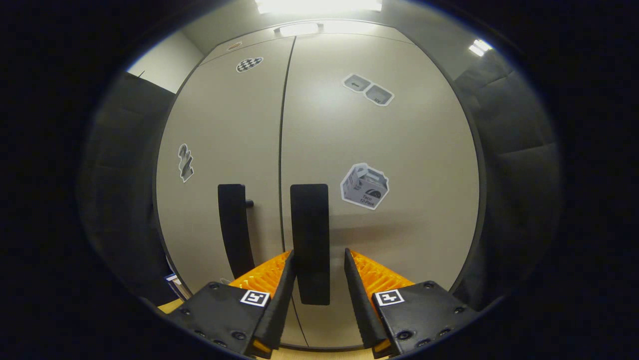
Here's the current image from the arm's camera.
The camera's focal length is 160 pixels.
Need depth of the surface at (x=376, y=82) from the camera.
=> 15.2 cm.
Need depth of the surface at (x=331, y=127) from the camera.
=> 15.5 cm.
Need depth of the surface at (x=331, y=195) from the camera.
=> 15.2 cm.
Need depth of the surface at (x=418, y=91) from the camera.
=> 14.7 cm.
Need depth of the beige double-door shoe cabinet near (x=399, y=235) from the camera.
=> 14.4 cm.
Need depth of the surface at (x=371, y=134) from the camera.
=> 15.1 cm.
